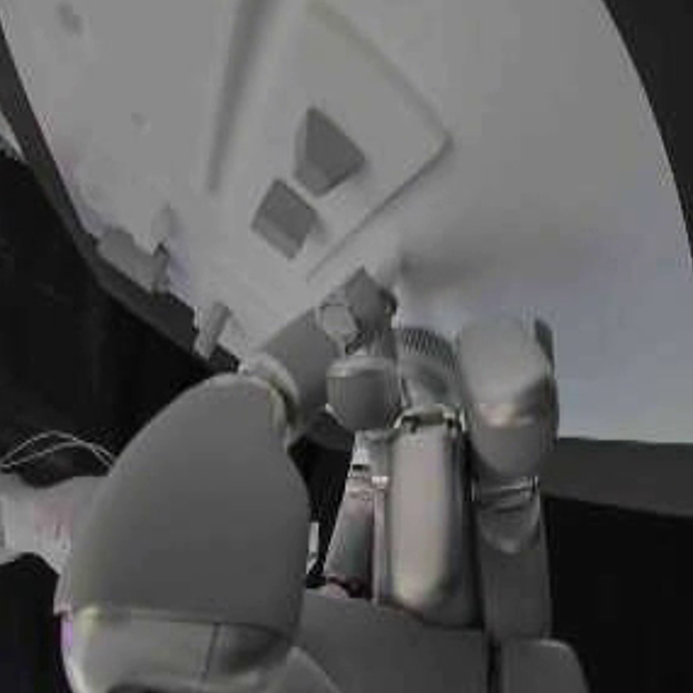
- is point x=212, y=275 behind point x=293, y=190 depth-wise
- yes
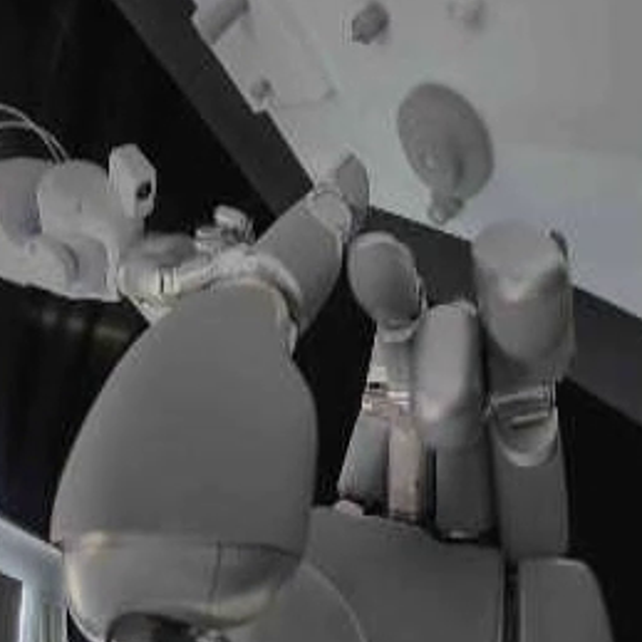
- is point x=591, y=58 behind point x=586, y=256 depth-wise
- no
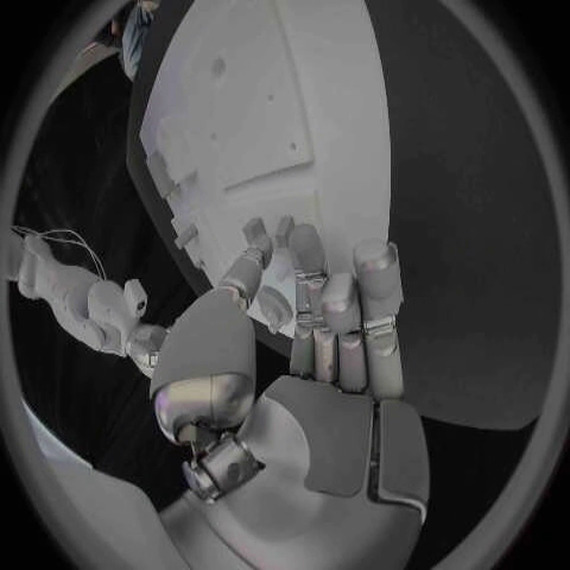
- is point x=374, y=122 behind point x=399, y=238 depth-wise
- no
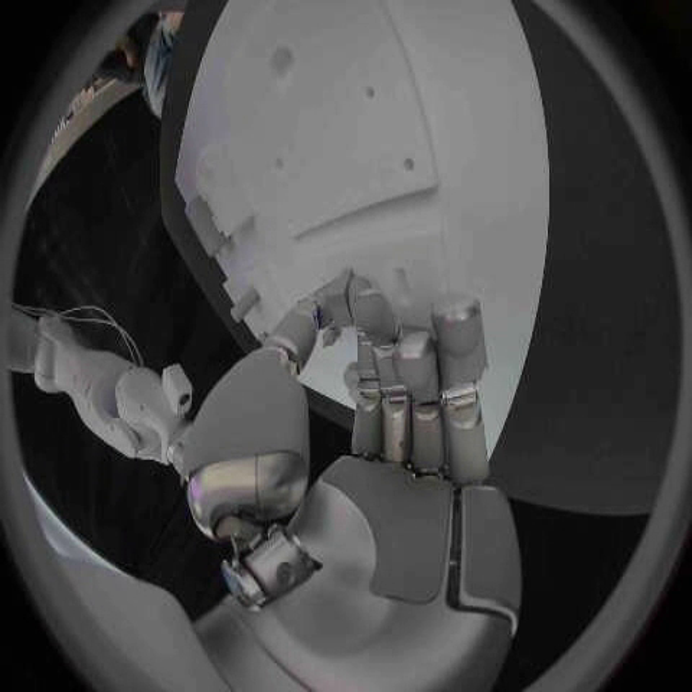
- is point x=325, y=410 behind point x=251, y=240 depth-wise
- yes
